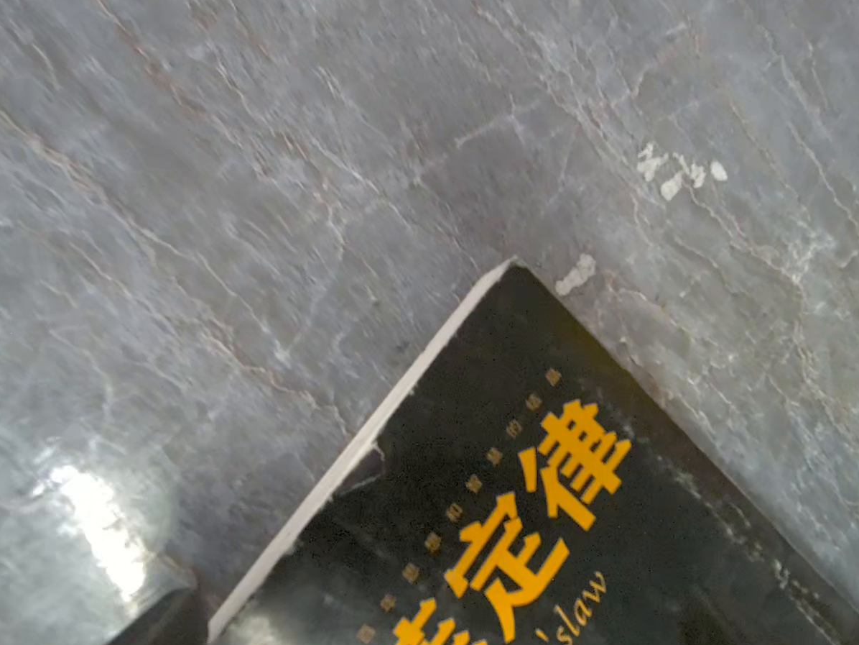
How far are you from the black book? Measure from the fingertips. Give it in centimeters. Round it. Approximately 3 cm
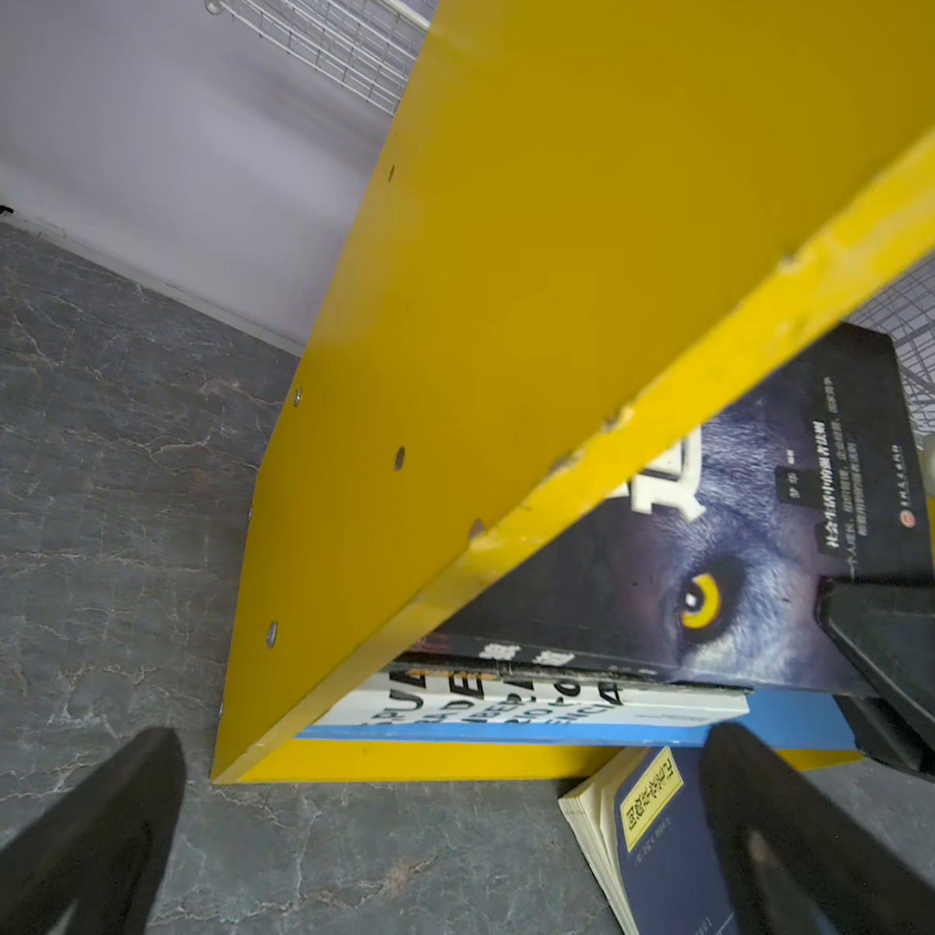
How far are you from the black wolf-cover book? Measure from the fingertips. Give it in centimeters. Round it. Approximately 12 cm
